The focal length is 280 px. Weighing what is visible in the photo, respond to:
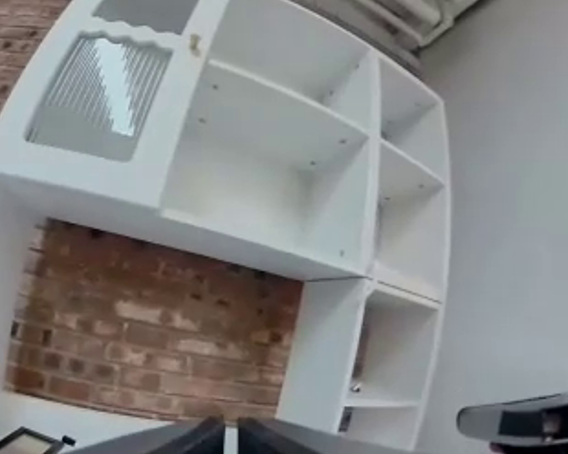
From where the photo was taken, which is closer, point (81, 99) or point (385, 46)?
point (81, 99)

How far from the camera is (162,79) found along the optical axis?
17.33 inches

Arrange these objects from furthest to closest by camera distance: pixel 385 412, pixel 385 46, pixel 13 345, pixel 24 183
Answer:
pixel 385 46 > pixel 385 412 > pixel 13 345 > pixel 24 183

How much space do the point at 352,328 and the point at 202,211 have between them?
44.5 centimetres

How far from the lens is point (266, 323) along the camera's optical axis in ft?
2.501

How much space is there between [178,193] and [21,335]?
55.2 centimetres

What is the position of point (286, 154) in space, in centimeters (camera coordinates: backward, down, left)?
(-78.1, -20.1, -1.0)

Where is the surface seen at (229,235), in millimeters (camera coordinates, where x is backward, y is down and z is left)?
(-447, 12, 87)

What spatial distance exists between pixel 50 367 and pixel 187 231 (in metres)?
0.521

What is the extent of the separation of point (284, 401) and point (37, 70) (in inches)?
35.24

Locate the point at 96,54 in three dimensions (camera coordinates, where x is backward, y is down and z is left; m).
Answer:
(-0.402, -0.329, 0.313)

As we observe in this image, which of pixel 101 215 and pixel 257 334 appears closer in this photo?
pixel 101 215

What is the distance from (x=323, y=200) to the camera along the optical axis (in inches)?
29.87

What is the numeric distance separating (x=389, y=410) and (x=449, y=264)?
638 millimetres

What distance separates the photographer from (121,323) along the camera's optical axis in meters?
0.587

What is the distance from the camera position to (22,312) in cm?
47.6

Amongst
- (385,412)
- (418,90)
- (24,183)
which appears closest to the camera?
(24,183)

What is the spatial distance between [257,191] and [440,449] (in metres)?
1.064

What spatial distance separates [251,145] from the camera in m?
0.755

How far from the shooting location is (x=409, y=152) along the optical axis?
93.5 centimetres

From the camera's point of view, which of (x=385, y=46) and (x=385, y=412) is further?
(x=385, y=46)

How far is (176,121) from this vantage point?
16.85 inches

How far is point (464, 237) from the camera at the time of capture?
1033mm
